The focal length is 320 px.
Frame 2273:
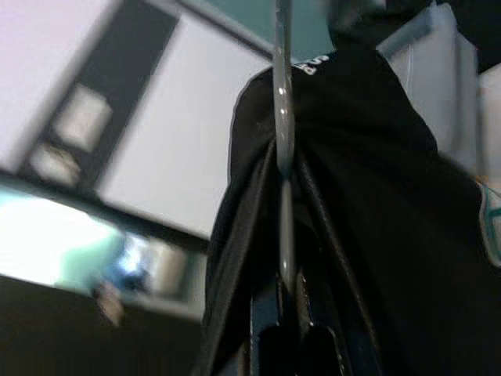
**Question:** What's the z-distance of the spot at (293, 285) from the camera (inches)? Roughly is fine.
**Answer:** 3

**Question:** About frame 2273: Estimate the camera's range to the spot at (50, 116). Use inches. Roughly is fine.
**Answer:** 33

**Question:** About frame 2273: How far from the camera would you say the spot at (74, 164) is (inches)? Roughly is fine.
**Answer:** 32

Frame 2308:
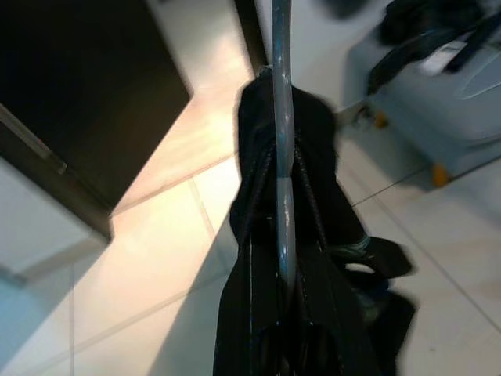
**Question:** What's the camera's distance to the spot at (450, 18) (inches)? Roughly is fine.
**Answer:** 32

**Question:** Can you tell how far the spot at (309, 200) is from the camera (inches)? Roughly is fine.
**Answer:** 3

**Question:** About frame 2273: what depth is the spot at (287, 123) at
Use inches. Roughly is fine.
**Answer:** 4

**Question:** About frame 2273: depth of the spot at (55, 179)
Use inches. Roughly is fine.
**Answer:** 31

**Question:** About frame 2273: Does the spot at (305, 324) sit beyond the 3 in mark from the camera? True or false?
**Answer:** false

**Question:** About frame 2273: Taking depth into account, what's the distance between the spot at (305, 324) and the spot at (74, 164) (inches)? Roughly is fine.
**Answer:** 35

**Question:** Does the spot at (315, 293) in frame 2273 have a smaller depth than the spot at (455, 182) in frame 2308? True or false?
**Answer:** true

